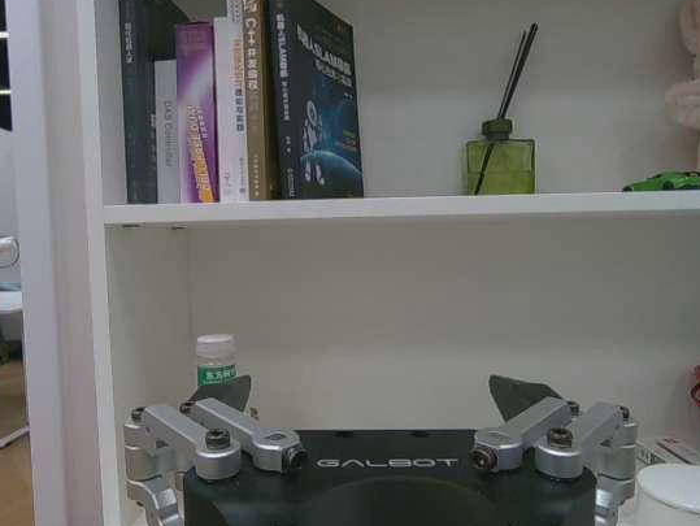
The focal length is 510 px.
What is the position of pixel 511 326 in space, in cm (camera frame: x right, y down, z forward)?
(23.0, 9.2, 73.1)

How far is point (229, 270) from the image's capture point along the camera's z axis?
0.742 m

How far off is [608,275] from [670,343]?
0.434ft

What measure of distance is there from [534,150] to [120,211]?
20.17 inches

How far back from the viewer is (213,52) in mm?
559

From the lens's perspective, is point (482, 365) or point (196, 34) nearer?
point (196, 34)

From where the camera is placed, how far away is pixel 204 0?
72.6cm

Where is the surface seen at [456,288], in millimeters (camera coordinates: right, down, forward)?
(152, 38, 731)

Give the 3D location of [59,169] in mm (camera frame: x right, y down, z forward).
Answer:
(-432, -139, 751)

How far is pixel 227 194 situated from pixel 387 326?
1.009ft

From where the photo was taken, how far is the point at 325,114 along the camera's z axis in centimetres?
62.4

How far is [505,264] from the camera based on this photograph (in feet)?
2.387

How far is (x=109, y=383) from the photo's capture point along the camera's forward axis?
20.14 inches

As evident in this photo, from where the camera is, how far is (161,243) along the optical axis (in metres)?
0.647

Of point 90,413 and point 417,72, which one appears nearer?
point 90,413

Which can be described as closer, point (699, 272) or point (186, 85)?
point (186, 85)

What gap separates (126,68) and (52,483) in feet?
2.062

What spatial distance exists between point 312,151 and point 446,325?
321mm

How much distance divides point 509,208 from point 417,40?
34.7cm

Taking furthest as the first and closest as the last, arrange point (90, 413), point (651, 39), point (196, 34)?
point (651, 39)
point (90, 413)
point (196, 34)

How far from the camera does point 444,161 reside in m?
0.725

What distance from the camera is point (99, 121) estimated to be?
501 millimetres

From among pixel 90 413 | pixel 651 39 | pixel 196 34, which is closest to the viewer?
pixel 196 34
